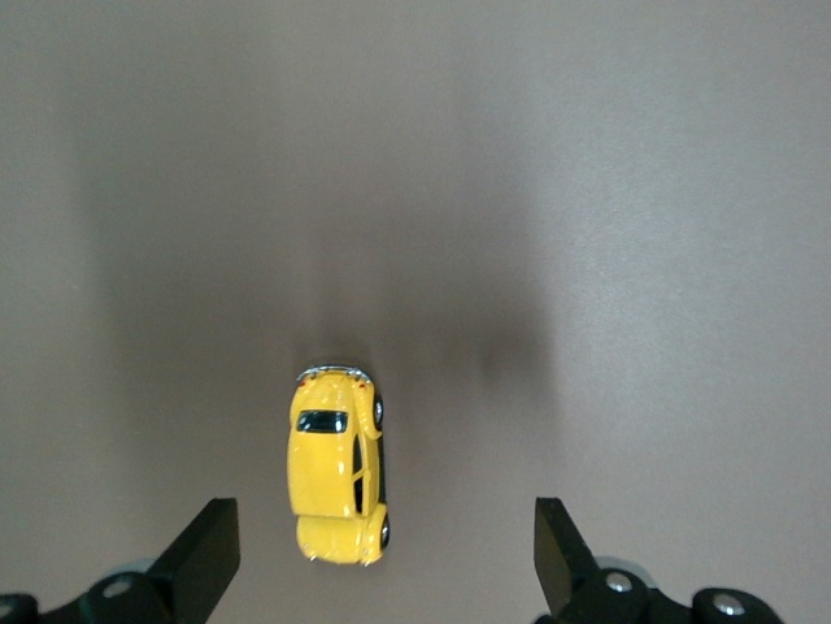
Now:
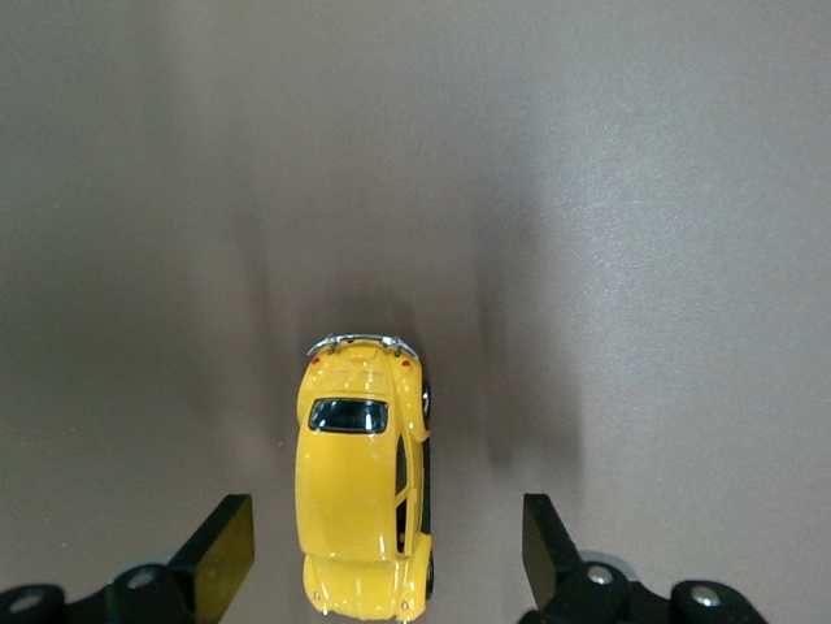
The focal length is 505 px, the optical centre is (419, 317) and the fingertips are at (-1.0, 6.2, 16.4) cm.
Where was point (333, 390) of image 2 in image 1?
[313, 405]
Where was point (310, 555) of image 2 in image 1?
[301, 517]
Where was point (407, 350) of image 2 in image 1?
[363, 377]
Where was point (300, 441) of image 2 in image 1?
[291, 439]
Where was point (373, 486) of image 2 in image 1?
[338, 470]
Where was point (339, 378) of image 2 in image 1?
[318, 396]
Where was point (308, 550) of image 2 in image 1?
[298, 514]
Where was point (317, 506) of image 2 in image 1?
[302, 484]
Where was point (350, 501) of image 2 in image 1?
[324, 479]
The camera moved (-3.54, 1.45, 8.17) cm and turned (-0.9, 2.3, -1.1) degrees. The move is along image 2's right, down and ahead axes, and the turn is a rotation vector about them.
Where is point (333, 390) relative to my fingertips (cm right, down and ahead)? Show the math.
In image 1: (313, 405)
Lens distortion: small
Without the rotation = (313, 405) rotated by (0.9, -2.3, 1.1) degrees = (290, 395)
Disparity in x = 290 − 333 = -43 px
Pixels from centre = 290 − 419 = -129 px
Depth = (focal length × move right − pixels from centre × move ahead) / disparity = (505 × (-3.54) − (-129) × 8.17) / (-43) = (-1787.7 − (-1053.93)) / (-43) = -733.77 / (-43) = 17.1 cm
Right of the camera = (x − centre x) × depth / focal length = (333 − 419) × 17.1 / 505 = -2.9 cm
Down from the camera = (y − centre y) × depth / focal length = (390 − 317) × 17.1 / 505 = 2.5 cm
From the fingertips = (right, down, depth) − fingertips = (-2.9, 2.5, 17.1) − (-1.0, 6.2, 16.4) = (-1.9, -3.7, 0.7) cm
Between the fingers? no
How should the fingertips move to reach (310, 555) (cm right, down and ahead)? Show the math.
In image 1: (301, 517)
Lens distortion: small
Without the rotation = (301, 517) rotated by (0.9, -2.3, 1.1) degrees = (276, 507)
Disparity in y = 507 − 555 = -48 px
Pixels from centre = 507 − 317 = 190 px
Depth = (focal length × move down − pixels from centre × move ahead) / disparity = (505 × 1.45 − 190 × 8.17) / (-48) = (732.25 − 1552.3) / (-48) = -820.05 / (-48) = 17.1 cm
Right of the camera = (x − centre x) × depth / focal length = (310 − 419) × 17.1 / 505 = -3.7 cm
Down from the camera = (y − centre y) × depth / focal length = (555 − 317) × 17.1 / 505 = 8.1 cm
From the fingertips = (right, down, depth) − fingertips = (-3.7, 8.1, 17.1) − (-1.0, 6.2, 16.4) = (-2.7, 1.9, 0.7) cm
Between the fingers? no
